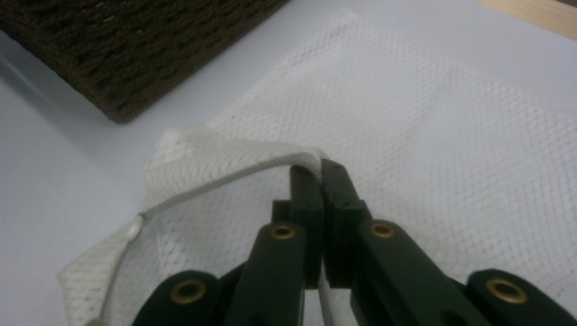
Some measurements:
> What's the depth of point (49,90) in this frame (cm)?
27.4 centimeters
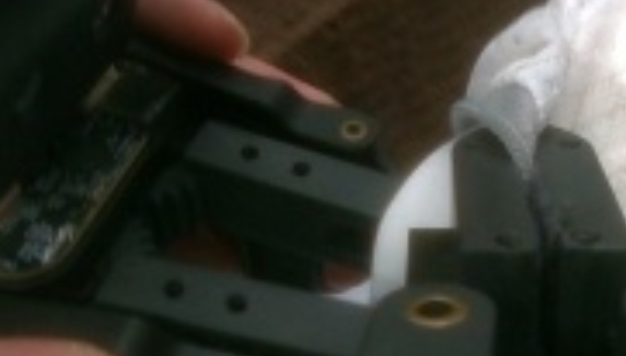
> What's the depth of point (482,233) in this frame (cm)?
9.9 centimeters
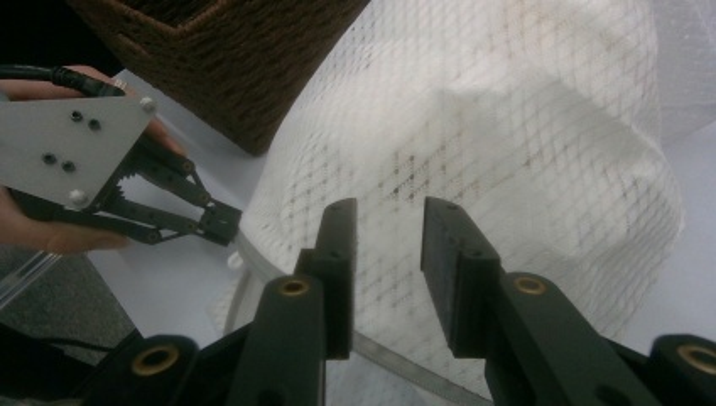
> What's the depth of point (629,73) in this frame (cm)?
14.7 centimeters
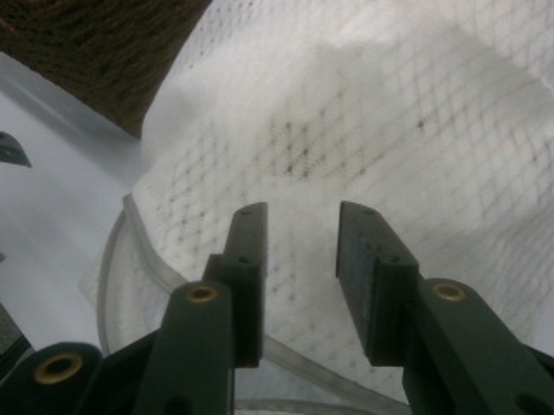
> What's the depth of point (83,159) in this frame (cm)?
30.8 centimeters
